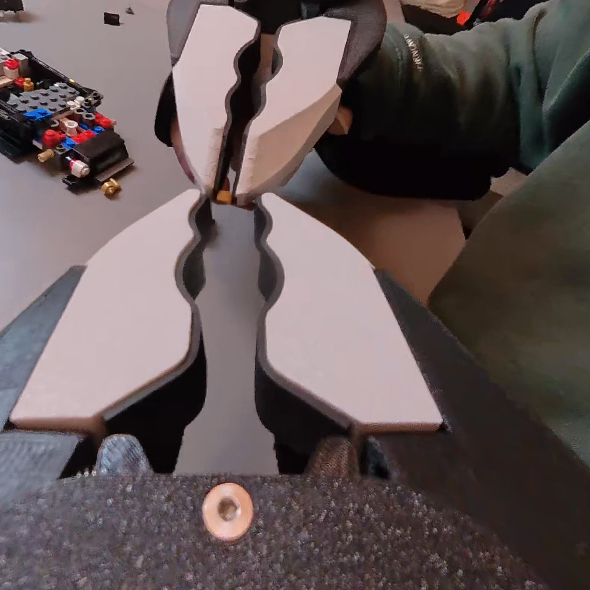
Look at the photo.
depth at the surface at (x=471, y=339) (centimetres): 25
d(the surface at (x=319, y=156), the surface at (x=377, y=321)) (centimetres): 30
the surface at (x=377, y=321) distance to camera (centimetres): 9
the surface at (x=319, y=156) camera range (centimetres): 35
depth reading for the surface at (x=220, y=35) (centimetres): 14
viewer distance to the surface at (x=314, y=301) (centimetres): 9
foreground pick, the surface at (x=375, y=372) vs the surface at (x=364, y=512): surface at (x=364, y=512)
